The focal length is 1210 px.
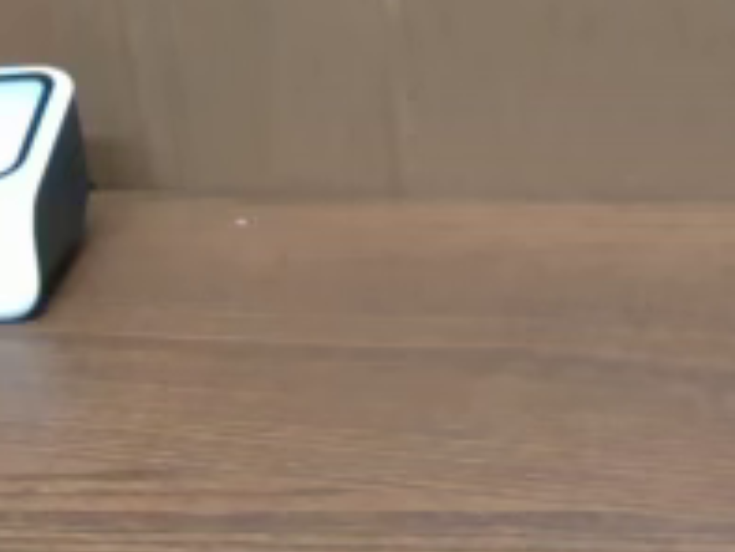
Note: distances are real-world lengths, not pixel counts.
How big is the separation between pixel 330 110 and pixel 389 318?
0.162 meters

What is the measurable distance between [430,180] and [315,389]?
0.657 feet

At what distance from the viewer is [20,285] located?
0.552 m

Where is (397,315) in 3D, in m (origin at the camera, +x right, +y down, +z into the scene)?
(0.012, 0.017, 0.538)

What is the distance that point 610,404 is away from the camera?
0.464m

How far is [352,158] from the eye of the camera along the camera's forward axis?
66.2 cm

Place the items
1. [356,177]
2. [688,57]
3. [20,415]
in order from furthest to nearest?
[356,177], [688,57], [20,415]

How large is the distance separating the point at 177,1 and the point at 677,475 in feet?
1.228

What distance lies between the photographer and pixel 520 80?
616 millimetres

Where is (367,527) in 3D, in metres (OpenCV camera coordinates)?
(-0.001, 0.084, 0.408)

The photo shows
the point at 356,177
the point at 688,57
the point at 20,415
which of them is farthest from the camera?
the point at 356,177

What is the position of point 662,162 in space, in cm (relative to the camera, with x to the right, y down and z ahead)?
(14.6, -5.7, 61.6)

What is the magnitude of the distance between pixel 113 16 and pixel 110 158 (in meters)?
0.087

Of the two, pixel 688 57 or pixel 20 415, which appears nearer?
pixel 20 415

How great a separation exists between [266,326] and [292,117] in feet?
0.529

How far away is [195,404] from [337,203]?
0.656 ft

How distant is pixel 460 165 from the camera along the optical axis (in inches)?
25.43

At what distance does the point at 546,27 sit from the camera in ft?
1.969

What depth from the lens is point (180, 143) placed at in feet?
2.252

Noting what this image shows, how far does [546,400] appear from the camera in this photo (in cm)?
46.7

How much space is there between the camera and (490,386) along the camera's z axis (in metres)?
0.481
